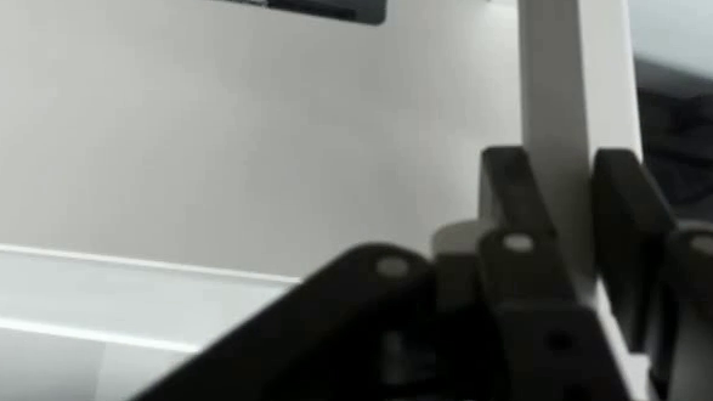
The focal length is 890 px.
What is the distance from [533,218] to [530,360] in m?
0.046

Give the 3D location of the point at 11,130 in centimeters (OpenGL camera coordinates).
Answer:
(-7.5, 1.6, -19.9)

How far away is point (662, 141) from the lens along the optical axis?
0.584 metres

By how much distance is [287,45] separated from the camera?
0.217m

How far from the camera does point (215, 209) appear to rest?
197mm

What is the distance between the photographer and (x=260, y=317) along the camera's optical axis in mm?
111

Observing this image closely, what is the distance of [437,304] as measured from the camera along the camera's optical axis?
0.122 metres

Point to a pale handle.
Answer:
(553,44)

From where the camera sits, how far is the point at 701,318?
111mm

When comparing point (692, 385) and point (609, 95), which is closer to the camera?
point (692, 385)

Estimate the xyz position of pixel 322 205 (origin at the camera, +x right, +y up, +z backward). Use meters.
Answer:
(-0.007, -0.001, -0.201)

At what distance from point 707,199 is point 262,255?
18.06 inches

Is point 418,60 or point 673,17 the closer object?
point 418,60

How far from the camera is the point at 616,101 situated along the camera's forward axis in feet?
0.715

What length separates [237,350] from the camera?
0.345ft

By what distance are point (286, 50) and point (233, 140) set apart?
0.090 ft

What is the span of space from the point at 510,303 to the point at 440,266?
0.024 meters

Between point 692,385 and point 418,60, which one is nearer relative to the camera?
point 692,385
